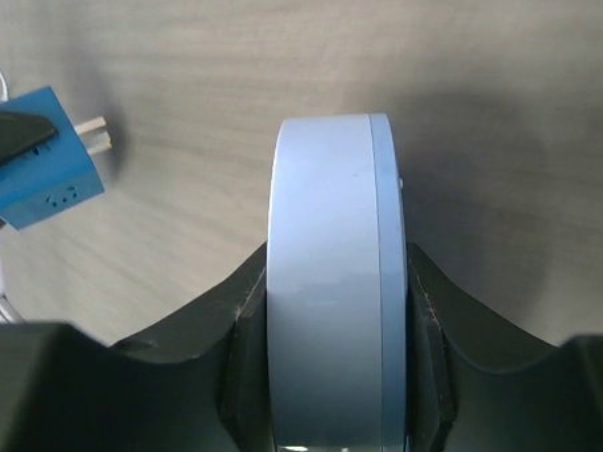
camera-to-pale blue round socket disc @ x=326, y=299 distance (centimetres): 10.2
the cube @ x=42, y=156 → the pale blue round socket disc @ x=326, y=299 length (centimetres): 26.6
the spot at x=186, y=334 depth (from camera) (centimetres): 8.3
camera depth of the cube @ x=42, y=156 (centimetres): 31.2
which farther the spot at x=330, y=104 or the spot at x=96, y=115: spot at x=96, y=115
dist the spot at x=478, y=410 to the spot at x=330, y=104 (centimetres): 15.8
